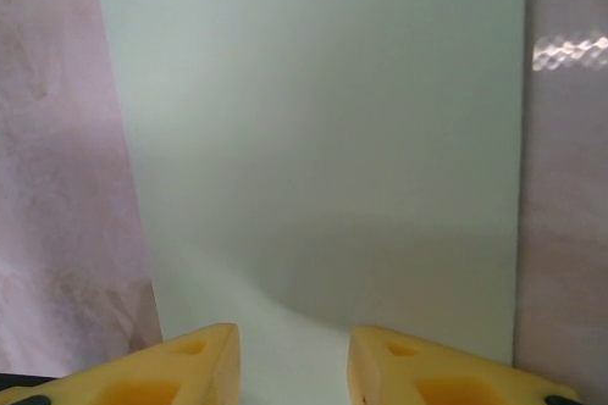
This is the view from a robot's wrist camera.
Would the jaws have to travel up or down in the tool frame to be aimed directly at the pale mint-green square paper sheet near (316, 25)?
Up
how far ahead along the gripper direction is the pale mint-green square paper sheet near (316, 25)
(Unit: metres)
0.011 metres
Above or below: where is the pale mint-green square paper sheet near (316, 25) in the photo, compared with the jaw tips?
Above
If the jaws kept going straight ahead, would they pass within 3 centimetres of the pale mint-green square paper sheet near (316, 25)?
No
